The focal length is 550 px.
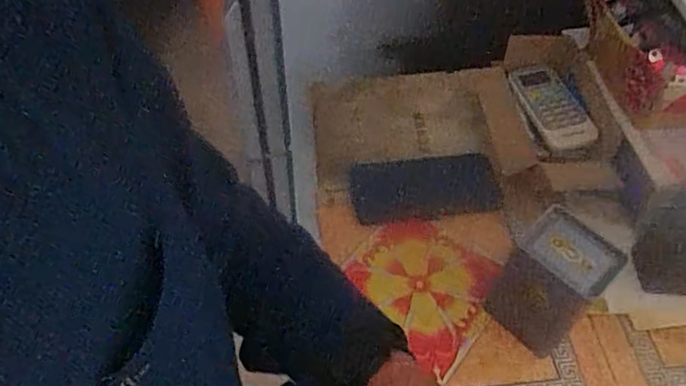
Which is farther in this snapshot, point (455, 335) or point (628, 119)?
point (628, 119)

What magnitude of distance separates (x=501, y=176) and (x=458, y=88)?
0.14 meters

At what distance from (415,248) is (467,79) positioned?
0.862 ft

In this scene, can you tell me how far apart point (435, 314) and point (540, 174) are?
0.21 meters

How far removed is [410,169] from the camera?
665 millimetres

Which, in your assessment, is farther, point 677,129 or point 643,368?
point 677,129

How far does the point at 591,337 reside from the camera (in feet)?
1.73

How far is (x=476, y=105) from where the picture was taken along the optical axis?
698 millimetres

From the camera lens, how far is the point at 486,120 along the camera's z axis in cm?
68.2

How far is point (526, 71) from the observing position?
690 millimetres

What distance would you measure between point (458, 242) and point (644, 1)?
323 mm

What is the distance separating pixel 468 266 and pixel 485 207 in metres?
0.08

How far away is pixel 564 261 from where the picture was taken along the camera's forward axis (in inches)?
17.65

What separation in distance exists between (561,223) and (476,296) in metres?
0.12

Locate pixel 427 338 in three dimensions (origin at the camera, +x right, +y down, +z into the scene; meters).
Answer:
(0.082, 0.141, 0.530)

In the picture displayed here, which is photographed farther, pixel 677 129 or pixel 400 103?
pixel 400 103

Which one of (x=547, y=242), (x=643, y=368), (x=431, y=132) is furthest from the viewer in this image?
(x=431, y=132)

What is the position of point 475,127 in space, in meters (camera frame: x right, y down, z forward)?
(0.166, -0.083, 0.684)

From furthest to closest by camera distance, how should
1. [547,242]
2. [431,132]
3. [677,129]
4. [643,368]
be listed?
[431,132] → [677,129] → [643,368] → [547,242]

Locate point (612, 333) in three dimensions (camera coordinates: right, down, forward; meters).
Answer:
(0.264, 0.137, 0.534)

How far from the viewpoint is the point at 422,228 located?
0.61 metres

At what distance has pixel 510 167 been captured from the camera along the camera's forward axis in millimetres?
643

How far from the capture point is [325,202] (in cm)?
63.4
